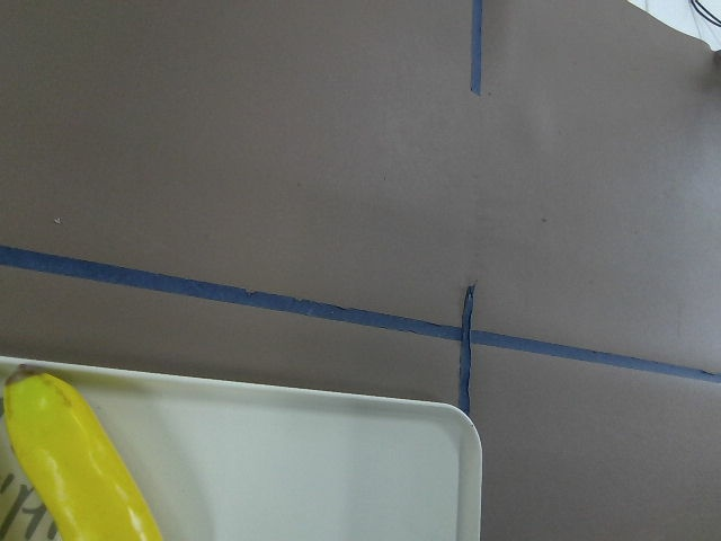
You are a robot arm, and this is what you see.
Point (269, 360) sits 321mm from the camera.
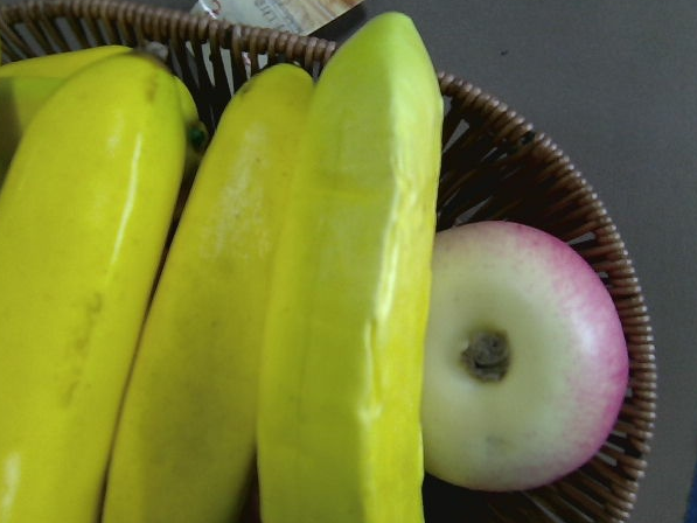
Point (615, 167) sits 213mm from the camera.
